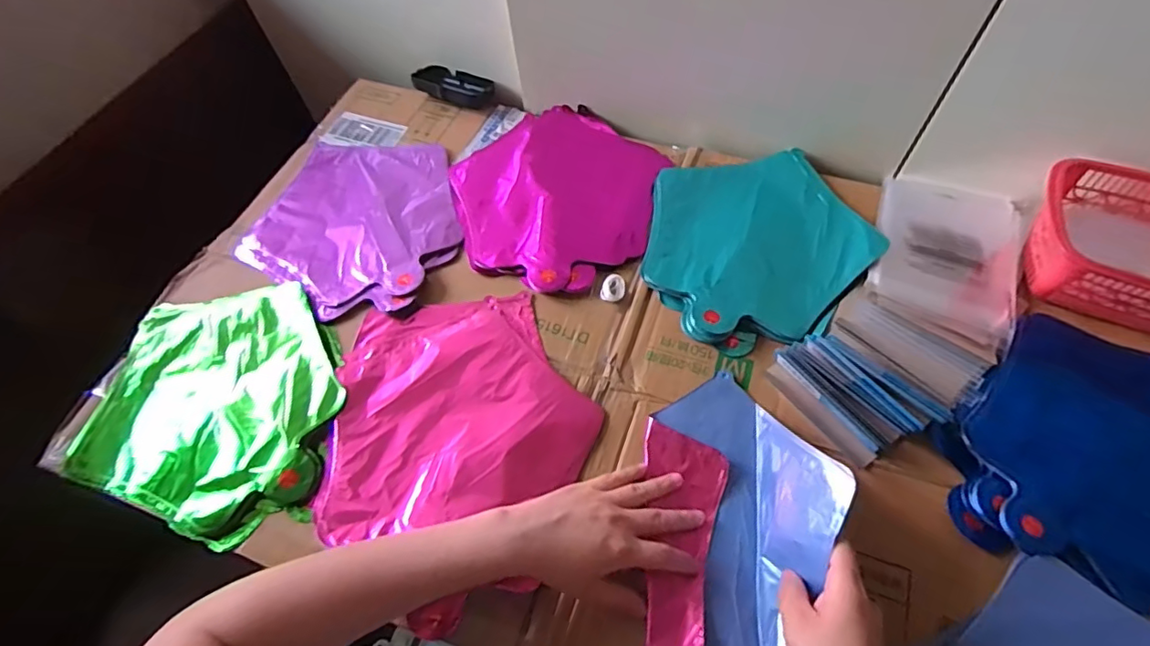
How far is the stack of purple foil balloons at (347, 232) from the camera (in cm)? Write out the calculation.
Edges: (236, 245), (461, 244)
Physical size ≈ 25.4 cm
Size in pixels = √((461 - 236)² + (245 - 244)²) = 225 px
Focal length ≈ 560 px
Depth = focal length × physical size / size in pixels = 560 × 25.4 / 225 = 63.2 cm
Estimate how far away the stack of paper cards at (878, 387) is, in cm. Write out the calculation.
Edges: (850, 463), (973, 343)
Physical size ≈ 15.2 cm
Size in pixels = √((973 - 850)² + (463 - 343)²) = 172 px
Depth = focal length × physical size / size in pixels = 560 × 15.2 / 172 = 49.5 cm
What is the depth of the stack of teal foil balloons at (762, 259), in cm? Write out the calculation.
Edges: (645, 249), (887, 249)
Physical size ≈ 25.1 cm
Size in pixels = 887 - 645 = 242 px
Depth = focal length × physical size / size in pixels = 560 × 25.1 / 242 = 58.1 cm
